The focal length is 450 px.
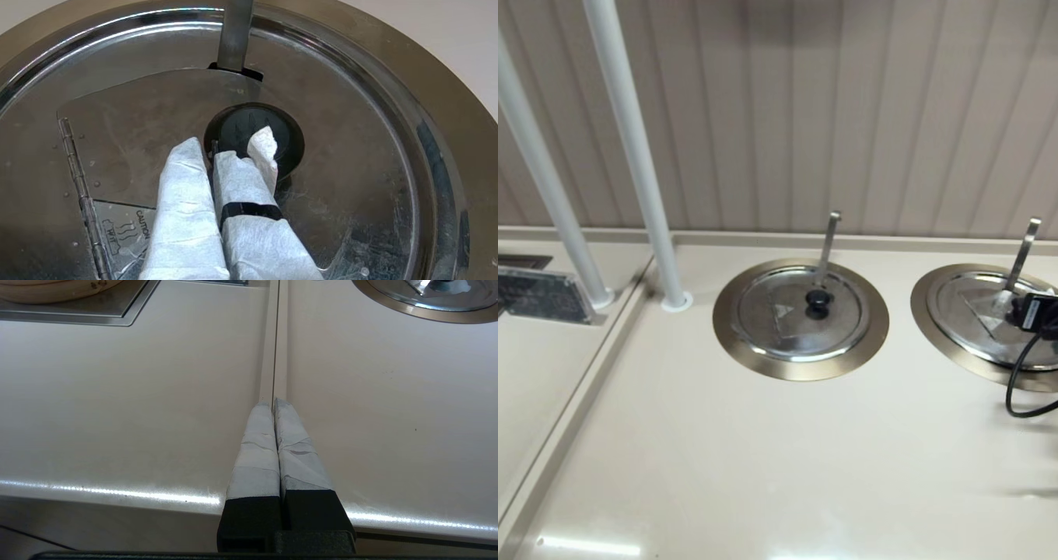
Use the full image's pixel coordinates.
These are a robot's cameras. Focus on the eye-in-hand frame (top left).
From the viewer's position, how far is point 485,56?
10.30 inches

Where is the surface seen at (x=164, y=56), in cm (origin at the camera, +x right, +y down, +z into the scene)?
(-4.5, -4.4, 23.8)

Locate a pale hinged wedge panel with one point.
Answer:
[131,131]

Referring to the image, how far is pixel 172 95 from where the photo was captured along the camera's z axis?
0.215 metres

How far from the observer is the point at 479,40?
10.55 inches

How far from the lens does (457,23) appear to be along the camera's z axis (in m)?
0.276

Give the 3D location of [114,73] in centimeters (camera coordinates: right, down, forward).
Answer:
(-6.8, -3.3, 22.2)

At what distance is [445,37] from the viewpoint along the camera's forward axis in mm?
271

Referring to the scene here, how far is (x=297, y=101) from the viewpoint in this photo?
0.724 ft

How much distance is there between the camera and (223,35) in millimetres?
214

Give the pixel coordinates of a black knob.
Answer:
(282, 131)

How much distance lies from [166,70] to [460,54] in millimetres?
157

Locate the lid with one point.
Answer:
[355, 214]

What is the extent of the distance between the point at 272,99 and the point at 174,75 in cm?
5.0

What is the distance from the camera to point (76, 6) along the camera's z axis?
25.5 cm

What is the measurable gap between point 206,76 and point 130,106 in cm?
4.2
